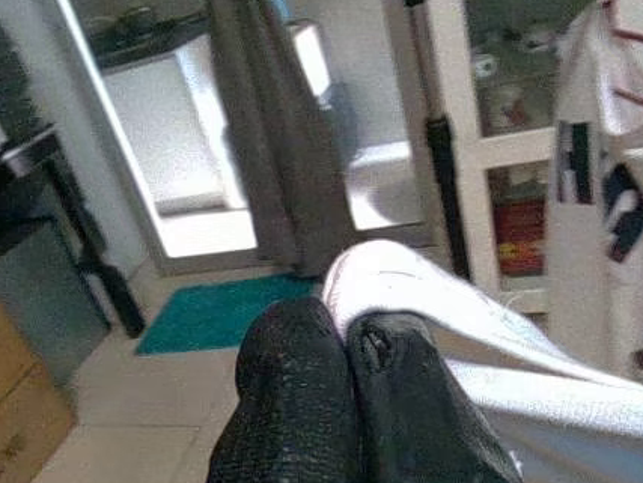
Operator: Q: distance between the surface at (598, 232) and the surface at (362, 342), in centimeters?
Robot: roughly 69.7 cm
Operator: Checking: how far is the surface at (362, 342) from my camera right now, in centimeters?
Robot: About 7.8 cm from the camera.
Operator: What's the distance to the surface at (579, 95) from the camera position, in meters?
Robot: 0.656 m, roughly.
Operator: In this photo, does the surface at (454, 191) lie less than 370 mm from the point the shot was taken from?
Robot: No.
